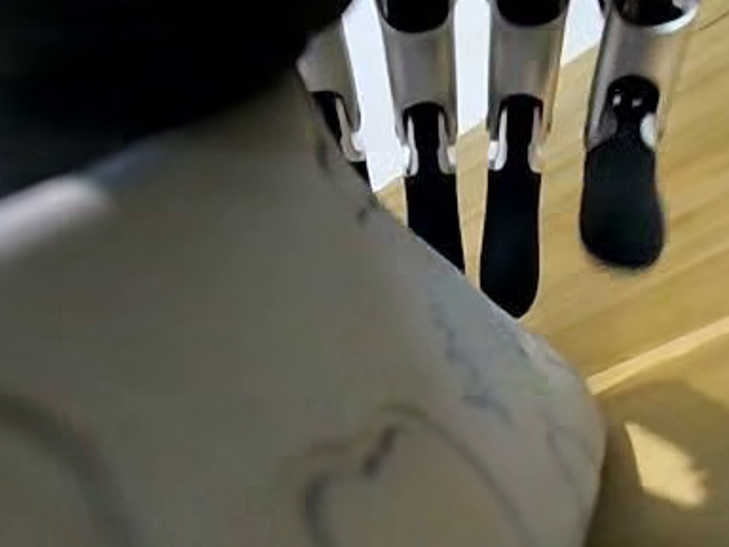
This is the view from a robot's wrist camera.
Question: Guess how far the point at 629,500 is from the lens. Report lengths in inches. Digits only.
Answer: 3

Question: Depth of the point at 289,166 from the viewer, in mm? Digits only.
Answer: 68

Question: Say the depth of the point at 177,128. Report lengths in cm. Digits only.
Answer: 6

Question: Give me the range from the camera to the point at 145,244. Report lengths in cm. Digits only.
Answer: 6

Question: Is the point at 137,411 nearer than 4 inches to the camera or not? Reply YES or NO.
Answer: YES

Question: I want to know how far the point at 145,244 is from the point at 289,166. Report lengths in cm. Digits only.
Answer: 2

